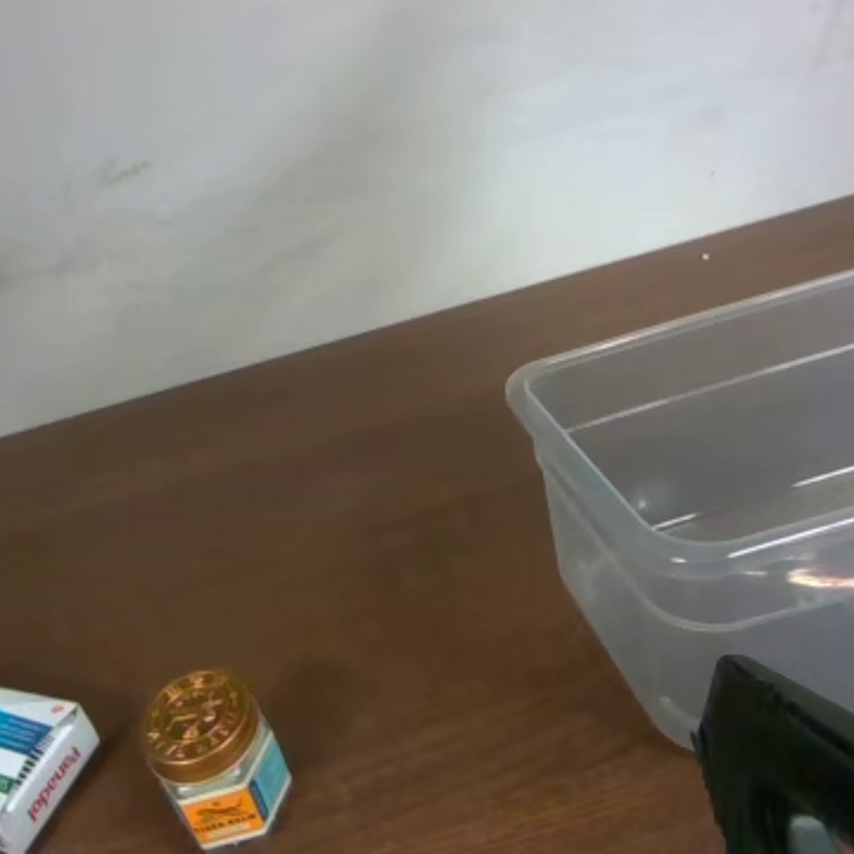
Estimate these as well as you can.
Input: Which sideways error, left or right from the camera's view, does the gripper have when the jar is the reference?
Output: right
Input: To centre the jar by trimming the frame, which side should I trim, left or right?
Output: right
